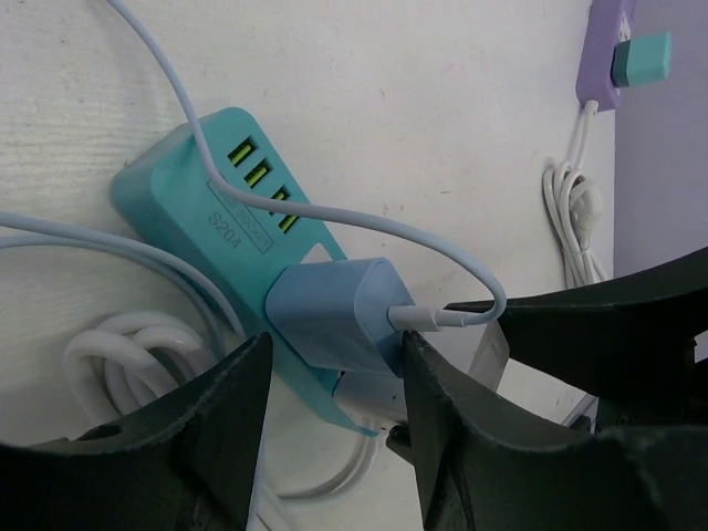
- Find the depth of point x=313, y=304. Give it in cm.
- Its depth is about 14.2 cm.
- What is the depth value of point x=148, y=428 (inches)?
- Looks like 2.9 in.
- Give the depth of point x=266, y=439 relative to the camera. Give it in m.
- It's 0.202 m away.
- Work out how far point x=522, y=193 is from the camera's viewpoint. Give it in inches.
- Looks like 14.7 in.
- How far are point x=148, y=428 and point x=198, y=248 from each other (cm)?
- About 7.6 cm apart.
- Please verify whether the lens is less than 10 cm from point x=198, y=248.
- No.
